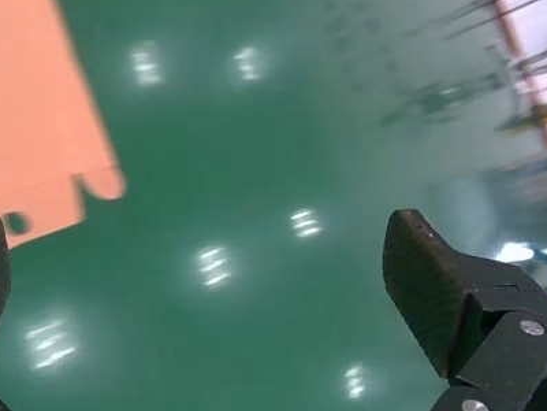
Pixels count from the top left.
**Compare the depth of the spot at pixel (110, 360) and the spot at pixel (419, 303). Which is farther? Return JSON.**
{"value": "spot at pixel (110, 360)"}

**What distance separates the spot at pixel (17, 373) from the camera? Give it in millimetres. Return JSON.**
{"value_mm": 524}

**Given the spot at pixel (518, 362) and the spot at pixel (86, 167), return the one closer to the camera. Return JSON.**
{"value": "spot at pixel (518, 362)"}

